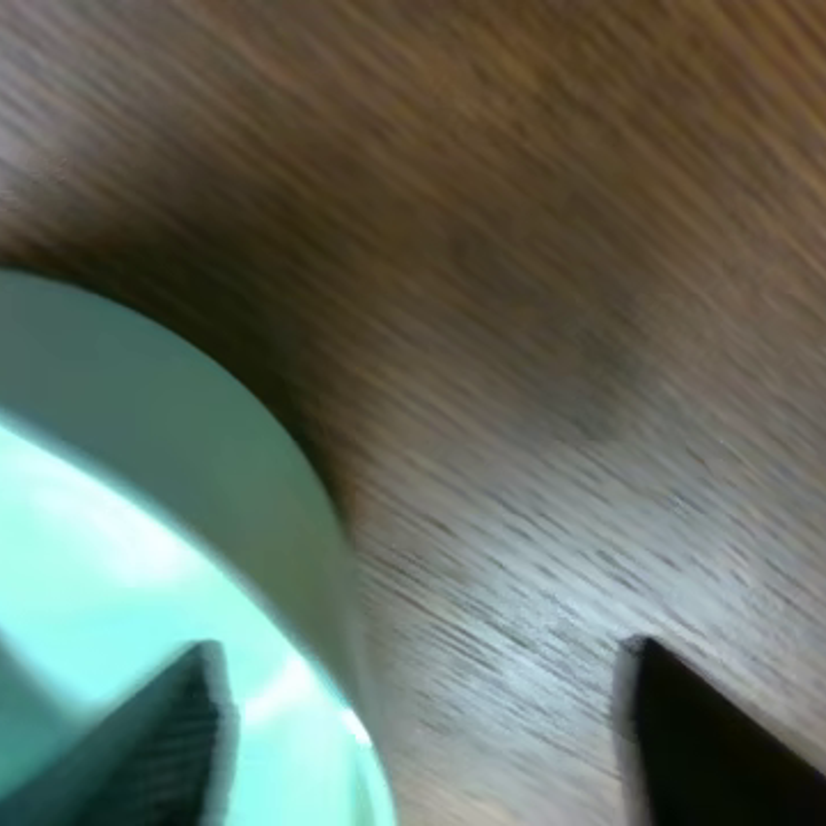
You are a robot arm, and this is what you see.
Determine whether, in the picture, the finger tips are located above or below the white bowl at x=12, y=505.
below
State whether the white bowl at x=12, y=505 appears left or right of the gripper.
left
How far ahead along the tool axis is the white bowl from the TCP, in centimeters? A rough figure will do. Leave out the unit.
3
